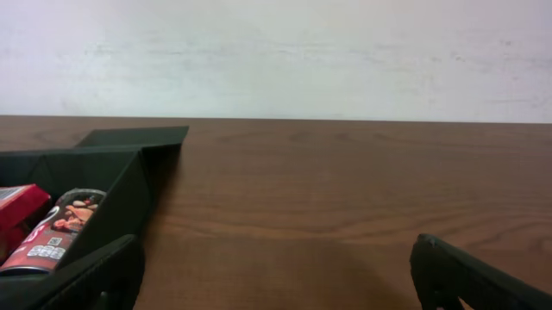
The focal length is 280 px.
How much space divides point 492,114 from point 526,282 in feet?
1.444

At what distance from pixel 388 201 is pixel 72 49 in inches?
27.00

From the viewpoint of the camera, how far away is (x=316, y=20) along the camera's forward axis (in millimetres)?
525

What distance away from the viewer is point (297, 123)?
0.596 meters

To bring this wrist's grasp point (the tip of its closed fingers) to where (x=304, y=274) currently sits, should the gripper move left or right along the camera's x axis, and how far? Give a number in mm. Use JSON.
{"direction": "right", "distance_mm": 32}

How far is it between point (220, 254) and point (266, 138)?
27.7 centimetres

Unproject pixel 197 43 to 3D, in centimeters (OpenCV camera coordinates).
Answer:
(-15.2, -22.2, 56.1)

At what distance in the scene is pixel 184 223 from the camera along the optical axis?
34.5 centimetres

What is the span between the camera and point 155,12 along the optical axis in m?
0.541

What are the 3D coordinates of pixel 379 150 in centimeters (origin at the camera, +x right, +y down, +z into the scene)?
(18.7, -0.6, 49.1)

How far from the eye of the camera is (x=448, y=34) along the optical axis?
52.4 centimetres

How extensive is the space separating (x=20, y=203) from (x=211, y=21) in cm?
42.1

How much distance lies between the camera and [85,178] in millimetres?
356

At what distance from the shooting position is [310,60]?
0.560 meters

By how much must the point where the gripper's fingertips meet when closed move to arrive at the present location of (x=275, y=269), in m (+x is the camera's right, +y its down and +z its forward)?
(0.002, 0.083, 0.191)

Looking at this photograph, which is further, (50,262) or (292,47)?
(292,47)

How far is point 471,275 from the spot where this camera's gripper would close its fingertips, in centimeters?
5.6

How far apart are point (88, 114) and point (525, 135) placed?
935 millimetres

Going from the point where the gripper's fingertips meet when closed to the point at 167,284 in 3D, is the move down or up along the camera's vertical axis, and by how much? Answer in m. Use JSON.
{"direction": "down", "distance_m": 0.093}

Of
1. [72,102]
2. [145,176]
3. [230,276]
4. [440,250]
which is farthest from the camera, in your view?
[72,102]

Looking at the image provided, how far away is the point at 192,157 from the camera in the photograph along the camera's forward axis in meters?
0.481

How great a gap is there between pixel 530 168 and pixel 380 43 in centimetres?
32.4

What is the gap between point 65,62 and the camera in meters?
0.606

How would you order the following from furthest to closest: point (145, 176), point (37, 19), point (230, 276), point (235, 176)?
point (37, 19)
point (235, 176)
point (145, 176)
point (230, 276)

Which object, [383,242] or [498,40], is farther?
[498,40]

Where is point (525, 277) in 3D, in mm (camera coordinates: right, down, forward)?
(245, 121, 270)

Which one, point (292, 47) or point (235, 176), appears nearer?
point (235, 176)
